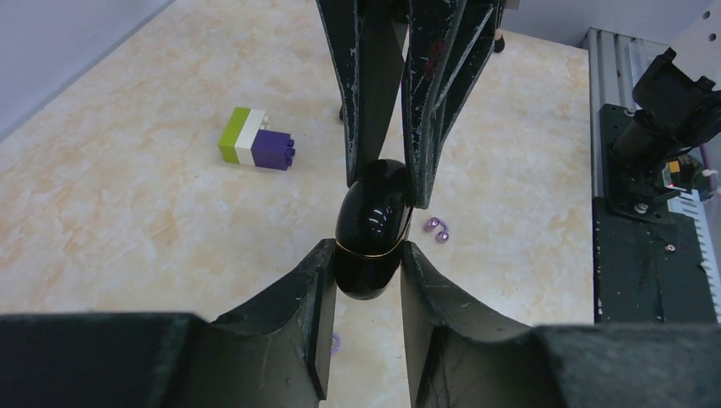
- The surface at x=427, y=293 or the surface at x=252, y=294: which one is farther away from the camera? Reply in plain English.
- Farther: the surface at x=252, y=294
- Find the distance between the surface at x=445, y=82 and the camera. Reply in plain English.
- Close to 5in.
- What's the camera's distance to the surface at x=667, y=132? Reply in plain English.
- Approximately 16in.
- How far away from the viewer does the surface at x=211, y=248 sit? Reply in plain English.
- Looks like 15in.
